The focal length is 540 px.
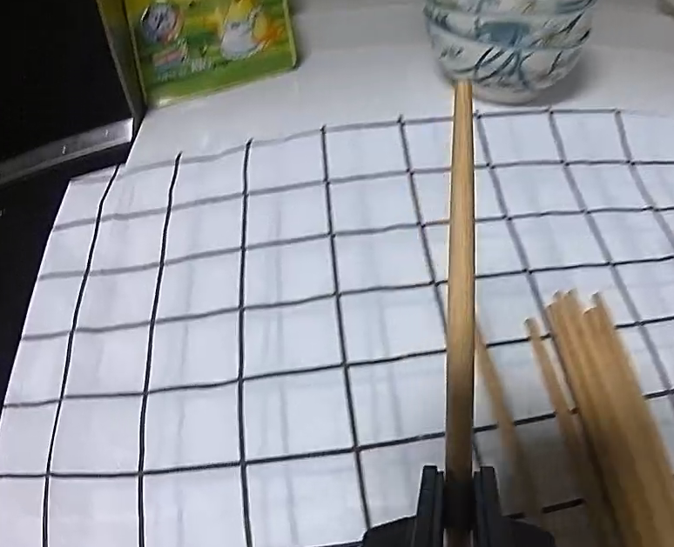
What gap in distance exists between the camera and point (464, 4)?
29.5cm

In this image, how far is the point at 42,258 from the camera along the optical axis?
0.312 meters

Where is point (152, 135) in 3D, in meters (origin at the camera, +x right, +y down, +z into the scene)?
(-0.144, -0.107, 0.383)

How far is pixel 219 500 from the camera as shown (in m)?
0.197

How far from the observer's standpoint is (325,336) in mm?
242

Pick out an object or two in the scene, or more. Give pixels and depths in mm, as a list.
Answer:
- checked cloth (250, 305): 258 mm

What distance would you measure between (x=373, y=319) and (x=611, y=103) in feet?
0.889

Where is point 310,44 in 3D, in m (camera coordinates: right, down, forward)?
(-0.030, -0.195, 0.427)

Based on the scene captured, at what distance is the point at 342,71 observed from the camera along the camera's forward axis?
0.410m

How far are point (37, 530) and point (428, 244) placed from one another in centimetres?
23.5

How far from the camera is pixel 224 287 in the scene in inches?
10.51

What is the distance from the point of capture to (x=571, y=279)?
0.814 ft

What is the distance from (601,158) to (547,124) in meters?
0.040

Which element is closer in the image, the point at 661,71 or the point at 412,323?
the point at 412,323

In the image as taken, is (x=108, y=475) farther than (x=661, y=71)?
No

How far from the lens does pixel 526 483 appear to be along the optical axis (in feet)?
0.609

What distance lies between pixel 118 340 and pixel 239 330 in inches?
2.55

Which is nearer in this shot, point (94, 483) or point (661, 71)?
point (94, 483)
